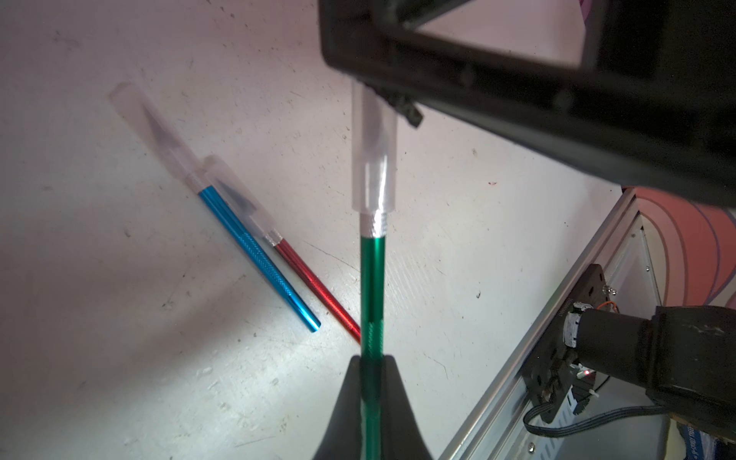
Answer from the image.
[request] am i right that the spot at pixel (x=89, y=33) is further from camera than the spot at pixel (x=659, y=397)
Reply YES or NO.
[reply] NO
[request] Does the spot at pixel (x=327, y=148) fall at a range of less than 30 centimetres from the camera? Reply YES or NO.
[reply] YES
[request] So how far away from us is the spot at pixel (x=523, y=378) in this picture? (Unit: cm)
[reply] 26.1
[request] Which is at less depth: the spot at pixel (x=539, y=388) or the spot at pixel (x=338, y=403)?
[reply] spot at pixel (x=338, y=403)
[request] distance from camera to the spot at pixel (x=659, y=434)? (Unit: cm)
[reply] 44.3
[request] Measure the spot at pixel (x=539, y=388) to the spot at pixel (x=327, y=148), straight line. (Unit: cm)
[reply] 29.8
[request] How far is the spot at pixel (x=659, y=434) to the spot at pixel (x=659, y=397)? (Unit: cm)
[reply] 38.8
